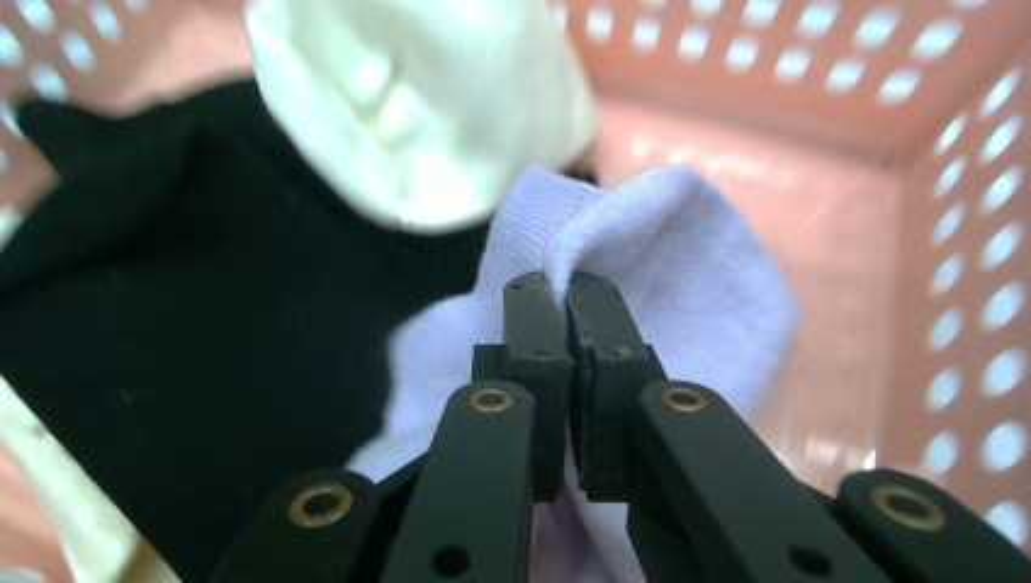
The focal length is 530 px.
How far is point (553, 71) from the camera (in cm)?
14.3
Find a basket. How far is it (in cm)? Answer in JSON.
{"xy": [854, 159], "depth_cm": 16.5}
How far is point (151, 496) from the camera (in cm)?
12.1
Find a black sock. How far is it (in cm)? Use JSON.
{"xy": [183, 319], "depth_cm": 13.9}
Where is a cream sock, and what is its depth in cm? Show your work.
Position in the image: (417, 110)
Endpoints: (275, 116), (594, 116)
Size in the image = 594 − 275 = 319 px
True size ≈ 8.8 cm
Distance from the camera = focal length × true size ÷ size in the image = 530 × 8.8 ÷ 319 = 14.6 cm
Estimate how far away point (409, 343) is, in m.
0.134
